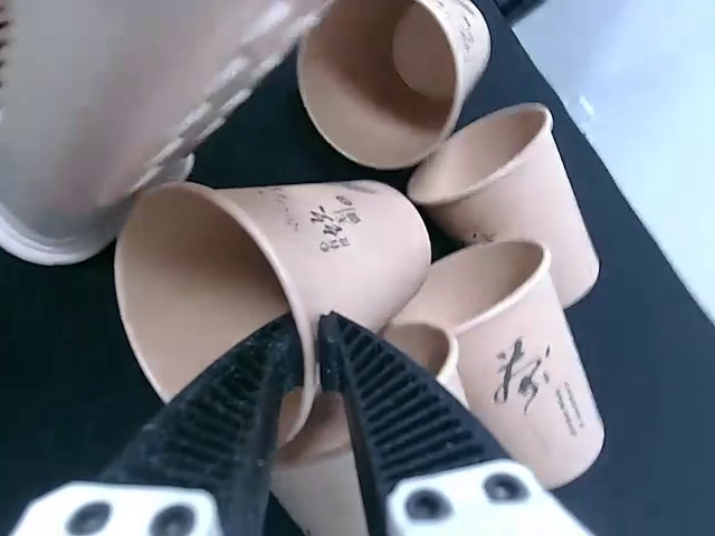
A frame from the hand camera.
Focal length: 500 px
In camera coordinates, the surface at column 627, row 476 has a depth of 30.5 centimeters.
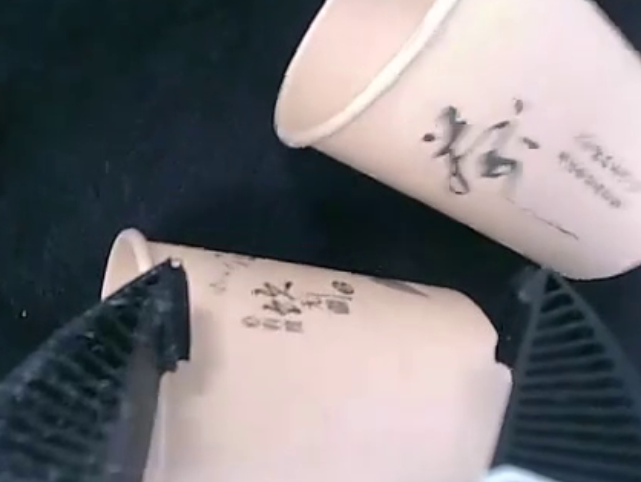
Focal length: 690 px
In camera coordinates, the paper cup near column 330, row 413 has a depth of 14.3 centimeters.
